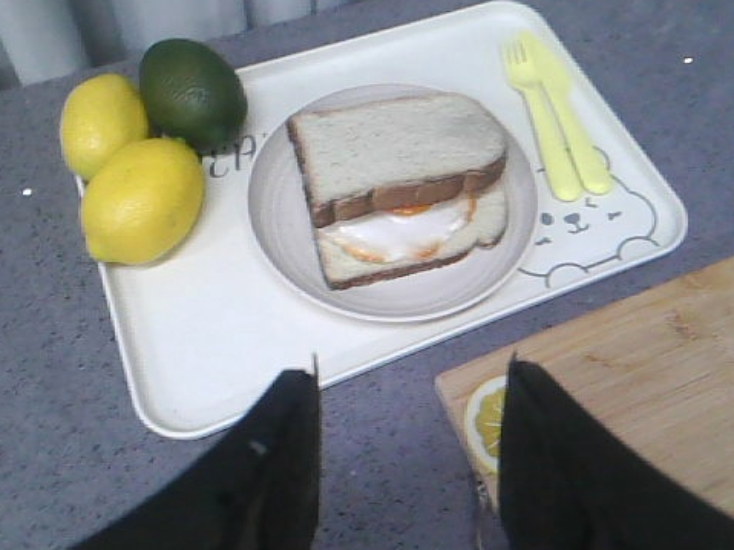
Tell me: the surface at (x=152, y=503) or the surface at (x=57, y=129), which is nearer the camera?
The surface at (x=152, y=503) is nearer.
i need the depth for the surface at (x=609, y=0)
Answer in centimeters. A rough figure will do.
65cm from the camera.
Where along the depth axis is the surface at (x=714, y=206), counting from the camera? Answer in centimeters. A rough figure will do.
Its depth is about 53cm.
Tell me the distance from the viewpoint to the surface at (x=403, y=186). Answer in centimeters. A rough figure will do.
Estimated at 46cm.
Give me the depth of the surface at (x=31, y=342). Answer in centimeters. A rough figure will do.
Its depth is about 47cm.
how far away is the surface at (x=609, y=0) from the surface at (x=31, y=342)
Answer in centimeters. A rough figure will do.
Straight line: 53cm.
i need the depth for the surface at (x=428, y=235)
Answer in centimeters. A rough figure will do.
About 49cm.
